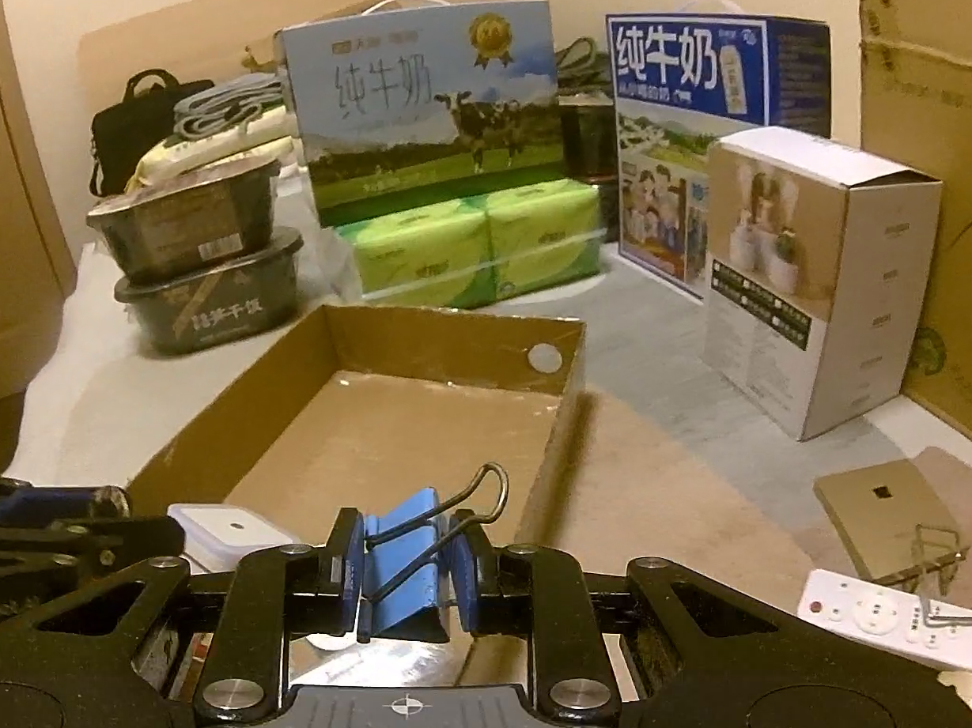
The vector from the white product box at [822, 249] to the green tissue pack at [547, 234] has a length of 30.5 cm.
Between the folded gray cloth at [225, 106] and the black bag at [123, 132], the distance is 41.0 cm.
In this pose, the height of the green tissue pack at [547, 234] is 9.3 cm.
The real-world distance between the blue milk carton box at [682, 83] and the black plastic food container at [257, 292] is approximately 46.0 cm.
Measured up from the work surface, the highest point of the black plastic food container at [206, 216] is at 16.7 cm.
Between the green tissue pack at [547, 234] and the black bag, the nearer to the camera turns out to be the green tissue pack.
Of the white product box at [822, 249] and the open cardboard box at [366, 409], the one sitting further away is the open cardboard box.
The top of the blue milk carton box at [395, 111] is 28.1 cm above the work surface.
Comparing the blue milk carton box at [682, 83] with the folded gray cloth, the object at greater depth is the folded gray cloth.
